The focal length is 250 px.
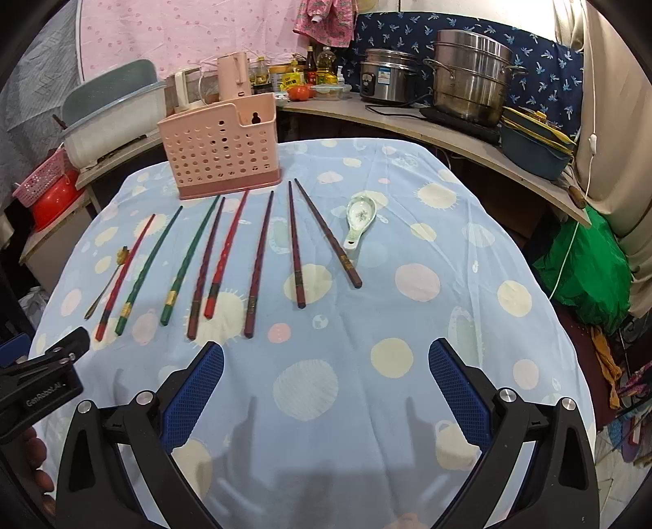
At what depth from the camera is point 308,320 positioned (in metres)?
0.214

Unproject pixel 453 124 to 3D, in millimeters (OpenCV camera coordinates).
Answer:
(404, -483, 638)

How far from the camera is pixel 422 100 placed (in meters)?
1.006

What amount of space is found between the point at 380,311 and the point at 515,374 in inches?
5.45

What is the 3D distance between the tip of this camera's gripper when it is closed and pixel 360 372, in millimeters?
67

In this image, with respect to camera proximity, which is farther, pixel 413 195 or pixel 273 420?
pixel 413 195

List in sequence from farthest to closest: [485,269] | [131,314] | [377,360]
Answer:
[485,269]
[131,314]
[377,360]

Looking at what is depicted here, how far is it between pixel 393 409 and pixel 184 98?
1.110 m

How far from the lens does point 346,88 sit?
89.4cm

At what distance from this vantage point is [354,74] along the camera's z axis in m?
1.139

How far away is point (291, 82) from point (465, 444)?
1330 mm

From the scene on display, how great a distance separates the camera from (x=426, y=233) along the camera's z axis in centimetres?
29.0

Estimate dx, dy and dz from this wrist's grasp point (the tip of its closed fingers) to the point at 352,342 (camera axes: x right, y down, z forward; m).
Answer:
(0.019, 0.019, 0.069)

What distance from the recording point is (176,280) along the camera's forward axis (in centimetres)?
24.2

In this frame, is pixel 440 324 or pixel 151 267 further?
pixel 151 267

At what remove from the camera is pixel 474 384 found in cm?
7.3

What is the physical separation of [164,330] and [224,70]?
3.615 feet

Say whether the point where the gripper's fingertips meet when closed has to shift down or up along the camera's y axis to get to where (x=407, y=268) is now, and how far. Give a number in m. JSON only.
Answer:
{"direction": "up", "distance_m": 0.042}

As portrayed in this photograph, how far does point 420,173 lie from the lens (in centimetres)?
40.2

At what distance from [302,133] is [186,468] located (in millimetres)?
1165

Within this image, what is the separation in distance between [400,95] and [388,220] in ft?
2.872

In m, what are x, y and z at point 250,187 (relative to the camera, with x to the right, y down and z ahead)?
(-0.124, -0.138, 0.376)

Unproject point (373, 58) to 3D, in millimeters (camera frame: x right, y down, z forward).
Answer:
(186, -881, 742)

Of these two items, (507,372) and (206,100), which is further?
(206,100)

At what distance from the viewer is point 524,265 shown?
0.247 metres

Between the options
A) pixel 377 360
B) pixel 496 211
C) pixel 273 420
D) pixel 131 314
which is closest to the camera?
pixel 273 420

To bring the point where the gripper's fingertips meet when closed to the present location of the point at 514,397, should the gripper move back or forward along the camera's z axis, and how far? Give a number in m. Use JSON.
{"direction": "back", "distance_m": 0.069}
